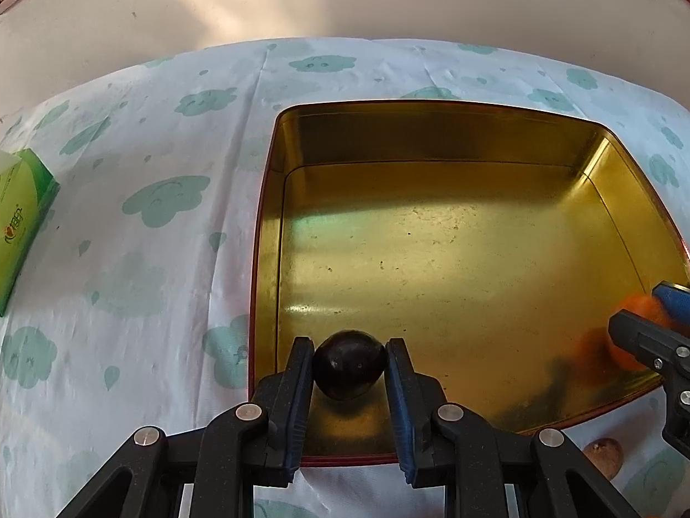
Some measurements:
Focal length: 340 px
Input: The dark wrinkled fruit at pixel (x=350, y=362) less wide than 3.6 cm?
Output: Yes
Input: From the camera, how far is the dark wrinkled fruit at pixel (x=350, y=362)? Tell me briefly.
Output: 10.8 cm, roughly.
